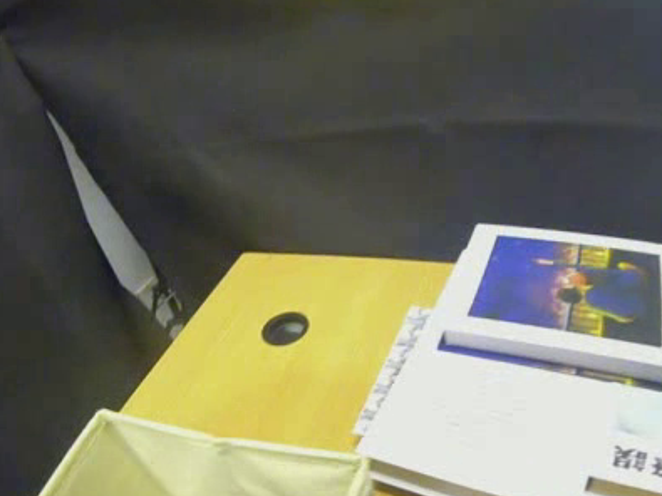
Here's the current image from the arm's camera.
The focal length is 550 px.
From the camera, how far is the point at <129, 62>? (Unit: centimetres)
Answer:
74.5 cm
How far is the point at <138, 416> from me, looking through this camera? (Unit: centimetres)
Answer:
58.1 cm
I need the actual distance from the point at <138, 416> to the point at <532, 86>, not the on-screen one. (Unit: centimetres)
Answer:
62.3 cm
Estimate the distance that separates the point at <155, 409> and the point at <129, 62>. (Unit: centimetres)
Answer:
57.1 cm
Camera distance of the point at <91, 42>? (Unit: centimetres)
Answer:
74.1 cm
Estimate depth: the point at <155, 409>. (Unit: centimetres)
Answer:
58.5 cm
